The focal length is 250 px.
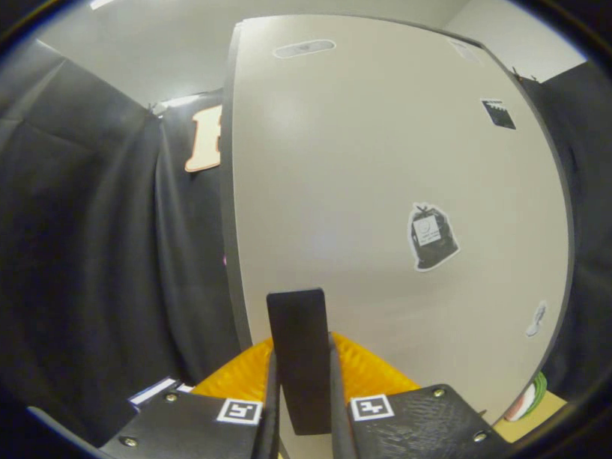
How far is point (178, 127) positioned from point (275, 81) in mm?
916

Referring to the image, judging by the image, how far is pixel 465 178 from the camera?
0.481 ft

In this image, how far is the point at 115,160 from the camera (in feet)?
1.914

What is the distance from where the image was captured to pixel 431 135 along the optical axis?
0.501ft

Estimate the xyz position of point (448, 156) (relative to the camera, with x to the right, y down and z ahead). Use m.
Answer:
(0.103, -0.062, 0.150)

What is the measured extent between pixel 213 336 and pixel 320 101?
72.9 cm

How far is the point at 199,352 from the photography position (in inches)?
24.66

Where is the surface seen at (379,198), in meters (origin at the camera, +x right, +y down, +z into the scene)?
(0.047, -0.023, 0.152)

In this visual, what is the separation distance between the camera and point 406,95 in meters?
0.158

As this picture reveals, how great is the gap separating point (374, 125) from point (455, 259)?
4.78 inches

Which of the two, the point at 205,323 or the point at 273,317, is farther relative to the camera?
the point at 205,323

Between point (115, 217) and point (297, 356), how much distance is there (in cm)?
74.3

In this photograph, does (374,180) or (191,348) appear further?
(191,348)

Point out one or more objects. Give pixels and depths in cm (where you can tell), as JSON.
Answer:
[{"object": "bag-shaped sticker", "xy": [431, 236]}, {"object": "pale shoe cabinet door", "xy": [374, 185], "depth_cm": 15.3}]

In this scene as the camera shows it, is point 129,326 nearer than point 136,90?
Yes

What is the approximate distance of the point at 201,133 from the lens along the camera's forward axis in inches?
32.27

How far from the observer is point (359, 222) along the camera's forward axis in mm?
151

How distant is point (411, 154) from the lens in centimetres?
15.3
